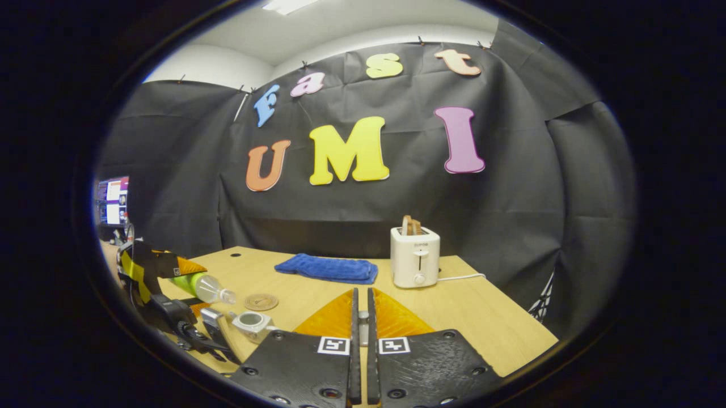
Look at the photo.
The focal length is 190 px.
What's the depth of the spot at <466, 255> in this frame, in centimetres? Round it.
around 60 centimetres

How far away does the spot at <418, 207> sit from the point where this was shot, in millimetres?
around 636 millimetres

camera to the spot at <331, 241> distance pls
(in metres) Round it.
around 0.73 metres

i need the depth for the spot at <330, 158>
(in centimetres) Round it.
around 74 centimetres

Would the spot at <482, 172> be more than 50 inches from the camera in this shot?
no

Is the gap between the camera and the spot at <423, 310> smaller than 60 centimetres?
yes

